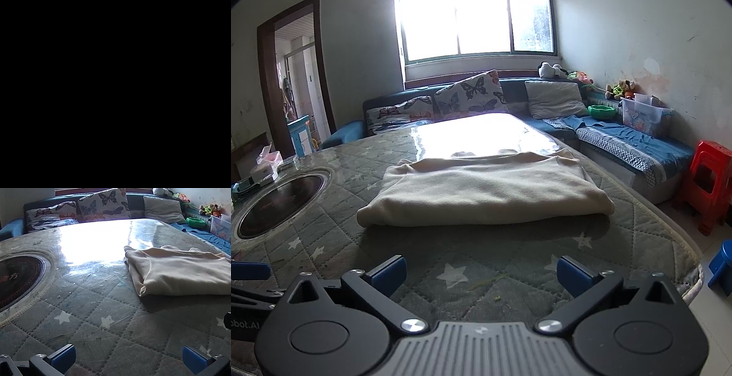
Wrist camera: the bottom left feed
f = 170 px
Which is nearer to the camera, would you say: the counter at <88, 305> or the round black cooktop at <0, 287>?
counter
Please report the distance between the lens and pixel <101, 203>. I need it in m. Round it. Number only.
1.92
Depth of pixel <227, 269> from the viewer, in m? Round it. Number only.
0.30
For this image, determine the depth of pixel <43, 351>. I need it in m. Round it. Number only.
0.17
Please identify which of pixel <213, 216> and pixel <124, 293> is nearest the camera.
pixel <124, 293>
Depth check: which is nearer the camera, pixel <151, 269> or pixel <155, 228>?
pixel <151, 269>
